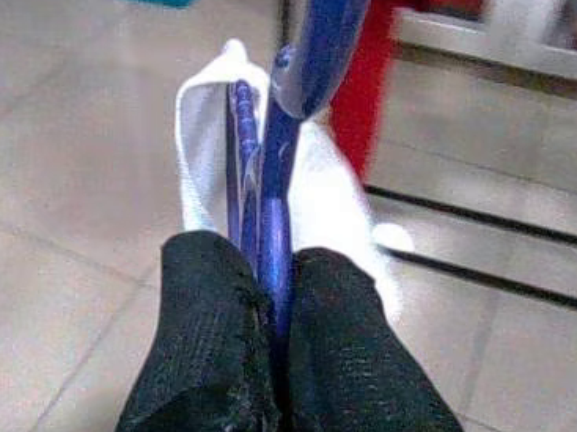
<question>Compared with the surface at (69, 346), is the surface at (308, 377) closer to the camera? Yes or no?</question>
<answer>Yes.</answer>
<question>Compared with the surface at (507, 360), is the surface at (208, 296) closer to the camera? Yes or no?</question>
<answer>Yes.</answer>
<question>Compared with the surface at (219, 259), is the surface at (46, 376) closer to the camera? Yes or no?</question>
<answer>No.</answer>
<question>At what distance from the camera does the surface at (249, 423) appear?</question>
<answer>6.1 centimeters.</answer>
